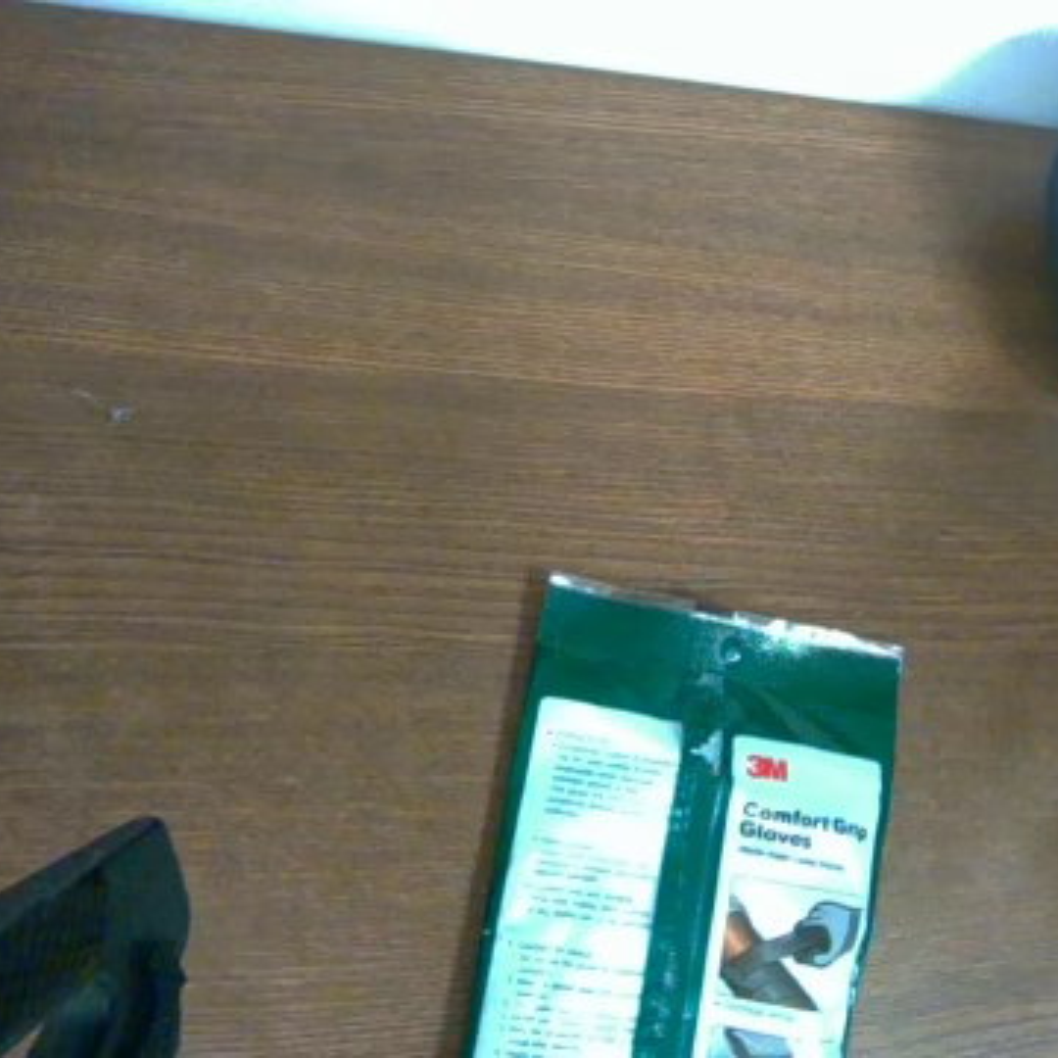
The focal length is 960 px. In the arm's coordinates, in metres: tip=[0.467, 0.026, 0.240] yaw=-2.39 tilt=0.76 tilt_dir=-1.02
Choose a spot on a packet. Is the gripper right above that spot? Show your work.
Packet: pixel (700, 783)
Spot straight below the gripper: (525, 826)
Offset right in the picture ≈ 0.061 m
Offset up in the picture ≈ 0.016 m
Picture right, in the arm's axes = (cos(yaw), sin(yaw)) = (cos(-2.39), sin(-2.39)) = (-0.731, -0.683)
Picture up, in the arm's axes = (-sin(yaw), cos(yaw)) = (0.683, -0.731)
Move = offset right * picture right + offset up * picture up = 0.061 * (-0.731, -0.683) + 0.016 * (0.683, -0.731) = (-0.034, -0.053) m
Goal = tip + move = (0.467, 0.026) + (-0.034, -0.053) = (0.433, -0.027) m
Distance to move = sqrt((-0.034)^2 + (-0.053)^2) = 0.063 m
Lined up (within 0.02 m)? 0.063 >= 0.02, so no
